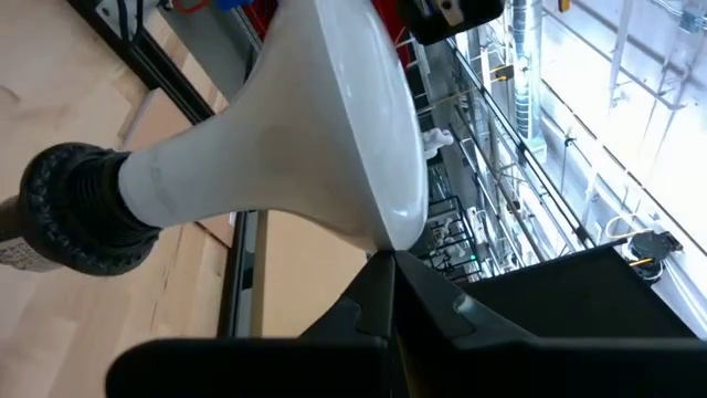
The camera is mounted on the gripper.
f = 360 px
Q1. Estimate how far from the lens the globe seen at 399,226 is.
A1. 0.12m.

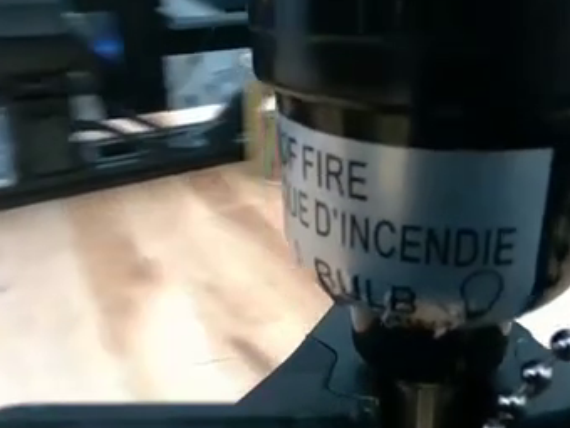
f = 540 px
Q2. Estimate how far from the lens the black socket seen at 416,78 is.
A2. 0.05m.

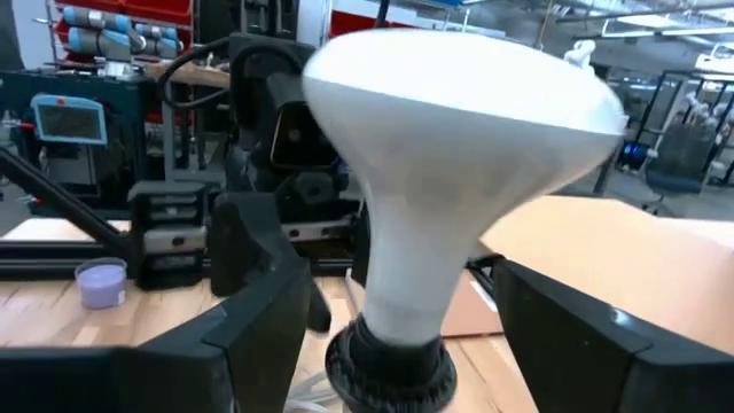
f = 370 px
Q3. Estimate how far from the lens the globe seen at 460,137 is.
A3. 0.08m.

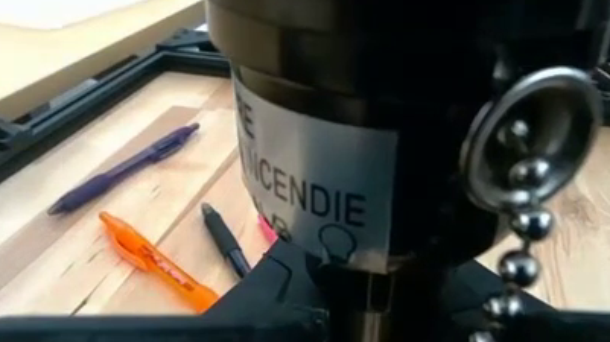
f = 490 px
Q4. Estimate how far from the lens the spot at 411,265 is.
A4. 0.06m.

